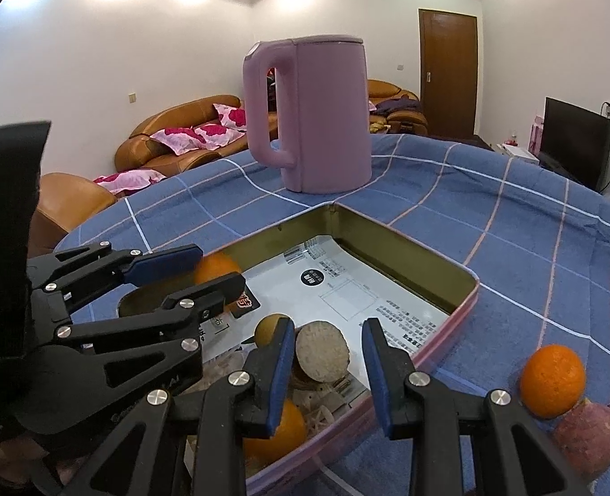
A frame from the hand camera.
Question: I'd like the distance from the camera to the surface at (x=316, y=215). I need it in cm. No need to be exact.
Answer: 24

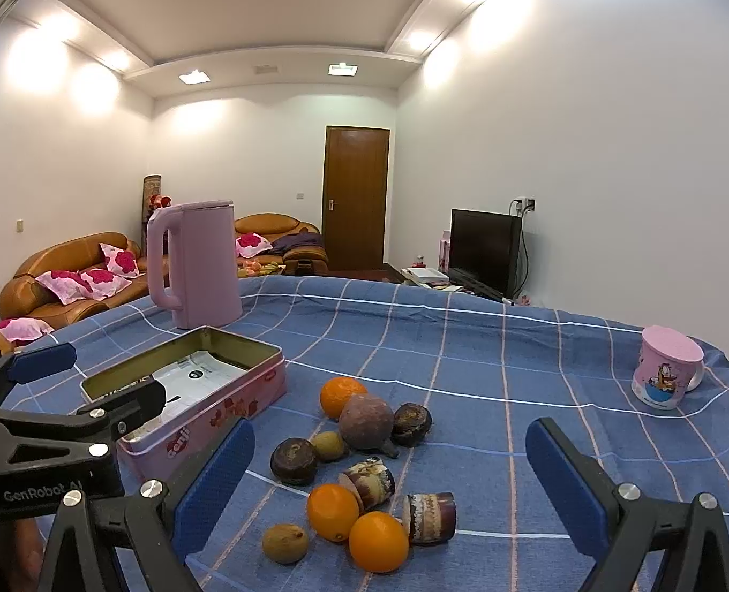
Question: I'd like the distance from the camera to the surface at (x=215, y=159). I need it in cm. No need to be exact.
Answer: 392

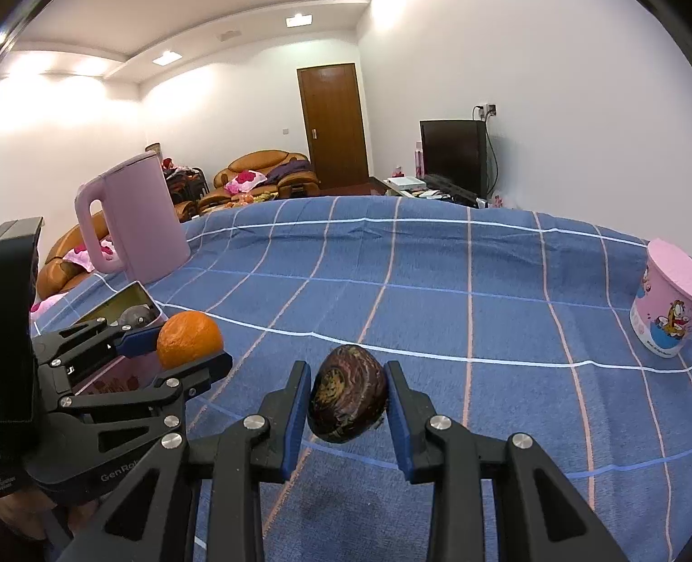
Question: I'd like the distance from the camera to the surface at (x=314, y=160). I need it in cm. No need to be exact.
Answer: 404

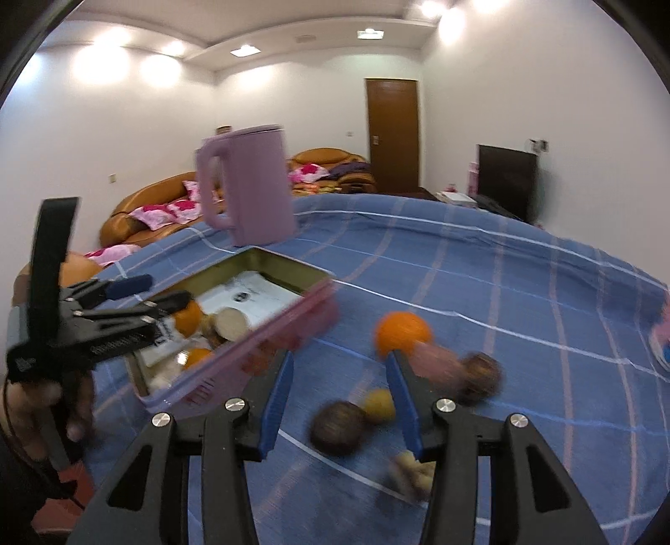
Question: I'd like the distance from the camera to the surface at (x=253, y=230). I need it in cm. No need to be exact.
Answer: 44

